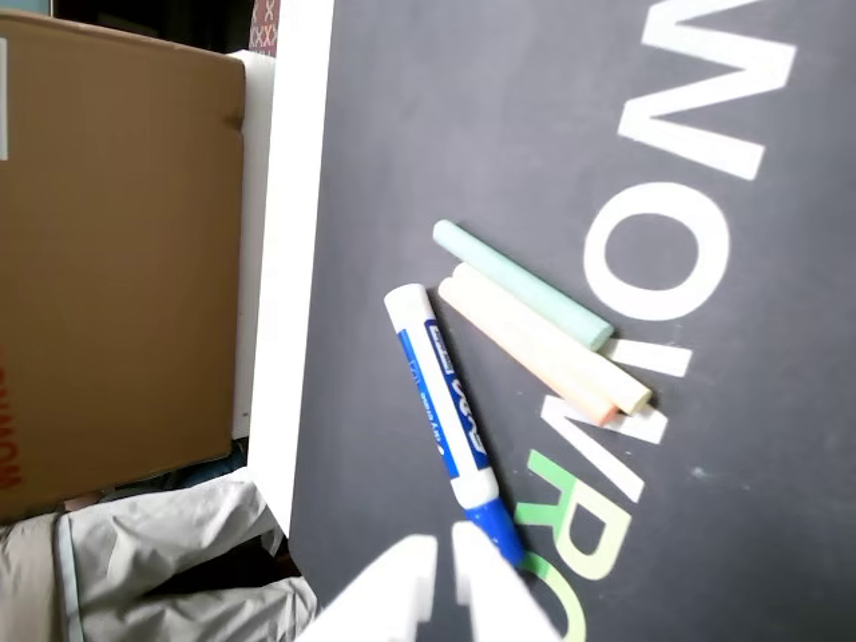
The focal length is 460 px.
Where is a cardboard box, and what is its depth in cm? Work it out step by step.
Location: (119, 256)
Endpoints: (121, 34), (121, 482)
Size in pixels = 482 - 34 = 448 px
Actual size ≈ 40.2 cm
Distance = focal length * actual size / size in pixels = 460 * 40.2 / 448 = 41.3 cm
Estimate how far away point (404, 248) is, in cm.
21.8
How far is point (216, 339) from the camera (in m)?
0.47
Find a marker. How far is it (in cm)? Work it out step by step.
Location: (446, 408)
Endpoints: (435, 436), (474, 422)
Size in pixels = sqrt((474 - 435)^2 + (436 - 422)^2) = 41 px
Actual size ≈ 1.6 cm
Distance = focal length * actual size / size in pixels = 460 * 1.6 / 41 = 18.0 cm
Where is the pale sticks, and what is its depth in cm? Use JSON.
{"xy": [534, 328], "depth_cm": 15.6}
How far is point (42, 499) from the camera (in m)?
0.43
